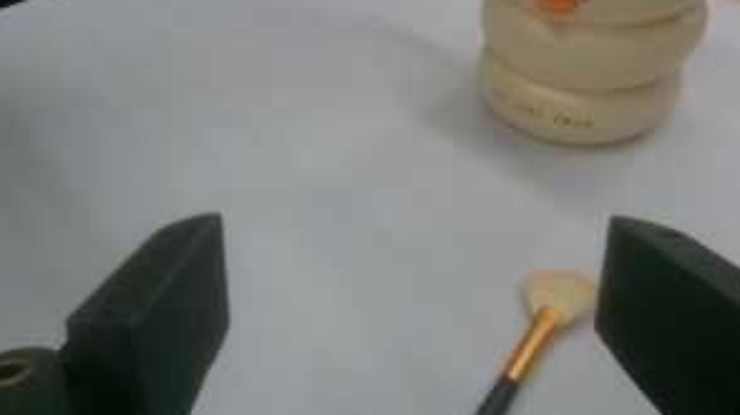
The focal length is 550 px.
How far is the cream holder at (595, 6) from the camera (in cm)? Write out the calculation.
Real size ≈ 9.4 cm
Edges: (484, 25), (703, 25)
Size in pixels = 703 − 484 = 219 px
Depth = focal length × real size / size in pixels = 550 × 9.4 / 219 = 23.6 cm
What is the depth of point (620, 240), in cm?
9.4
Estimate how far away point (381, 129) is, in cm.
29.8
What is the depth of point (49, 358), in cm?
6.7
